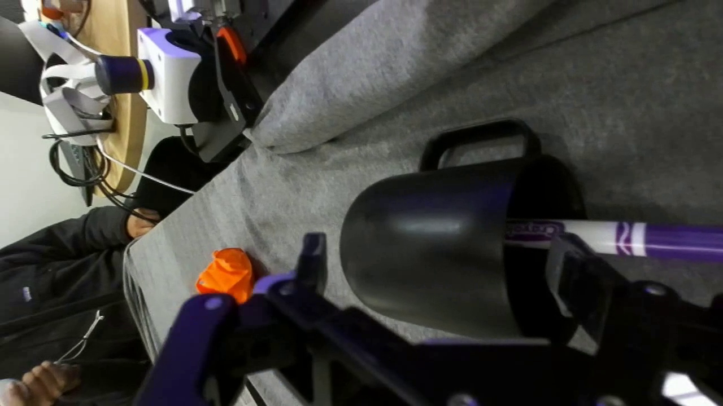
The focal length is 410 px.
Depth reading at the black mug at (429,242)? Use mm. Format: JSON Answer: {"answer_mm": 176}
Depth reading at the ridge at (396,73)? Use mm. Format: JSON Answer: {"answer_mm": 235}
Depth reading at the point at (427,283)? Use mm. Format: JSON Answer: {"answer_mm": 177}
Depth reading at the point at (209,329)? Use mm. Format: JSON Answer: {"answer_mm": 97}
